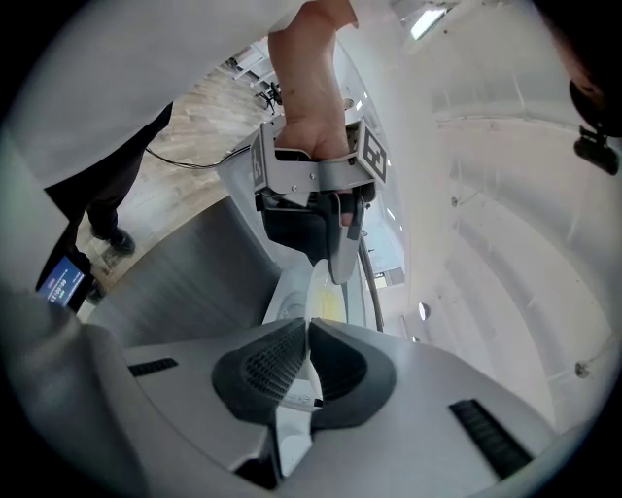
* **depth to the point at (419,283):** 4.644m.
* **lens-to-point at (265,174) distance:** 0.109m.
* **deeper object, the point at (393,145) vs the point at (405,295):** The point at (405,295).
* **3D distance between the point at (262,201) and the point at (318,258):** 0.093m.
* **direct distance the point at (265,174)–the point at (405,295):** 6.826m.
